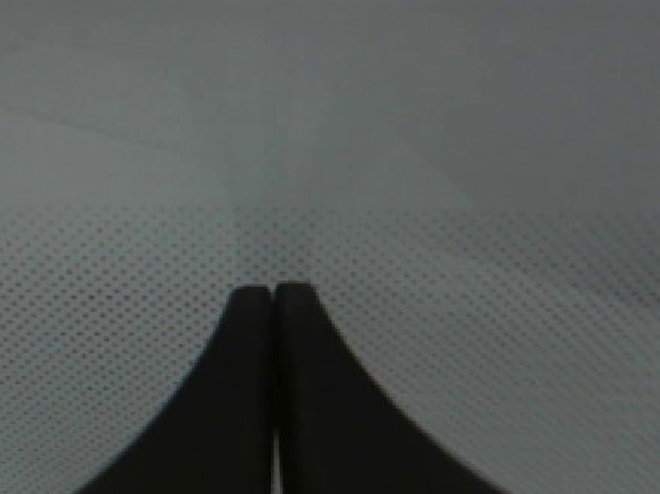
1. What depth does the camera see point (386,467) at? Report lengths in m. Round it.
0.07
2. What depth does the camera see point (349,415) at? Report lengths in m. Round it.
0.08
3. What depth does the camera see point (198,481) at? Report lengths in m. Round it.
0.07
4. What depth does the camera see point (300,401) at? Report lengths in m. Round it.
0.09
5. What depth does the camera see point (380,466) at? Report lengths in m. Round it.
0.07
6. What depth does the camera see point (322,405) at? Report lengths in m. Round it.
0.08
